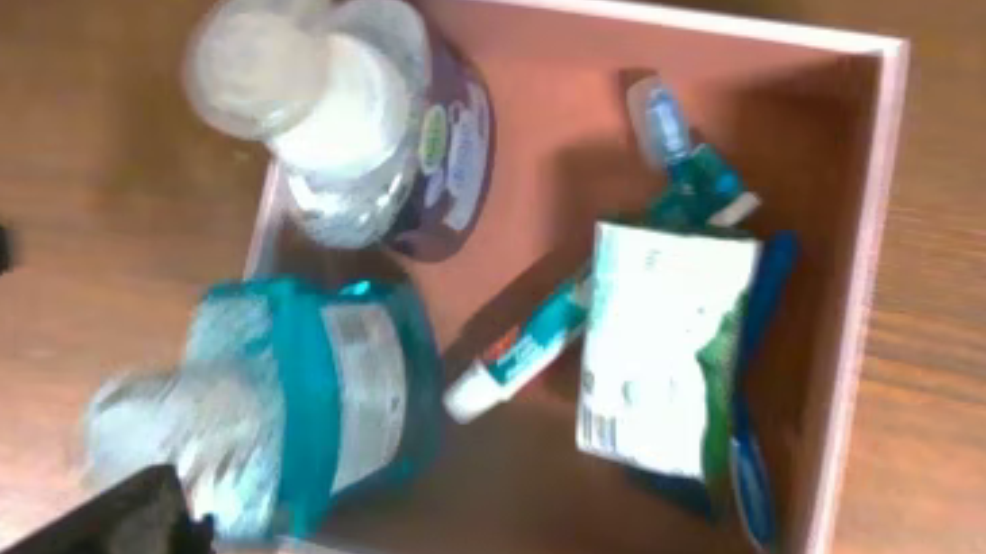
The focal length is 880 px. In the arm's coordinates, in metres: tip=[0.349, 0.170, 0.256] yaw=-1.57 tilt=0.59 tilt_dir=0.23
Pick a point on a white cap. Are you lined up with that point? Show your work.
White cap: at (476, 390)
Going straight down, the gripper lands at: (664, 381)
Offset right in the image ≈ -0.076 m
Offset up in the image ≈ -0.006 m
Image right, in the arm's axes = (cos(yaw), sin(yaw)) = (cos(-1.57), sin(-1.57)) = (0.001, -1.000)
Image up, in the arm's axes = (-sin(yaw), cos(yaw)) = (1.000, 0.001)
Move = offset right × image right + offset up × image up = -0.076 × (0.001, -1.000) + (-0.006) × (1.000, 0.001) = (-0.006, 0.076) m
New position = tip + move = (0.349, 0.170) + (-0.006, 0.076) = (0.343, 0.246) m
Distance to move = √((-0.006)² + 0.076²) = 0.076 m
Lined up (within 0.02 m)? 0.076 ≥ 0.02, so no
